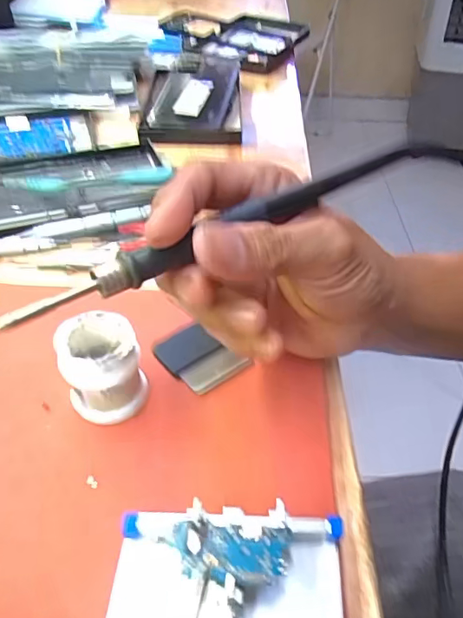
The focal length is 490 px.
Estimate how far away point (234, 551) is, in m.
0.17
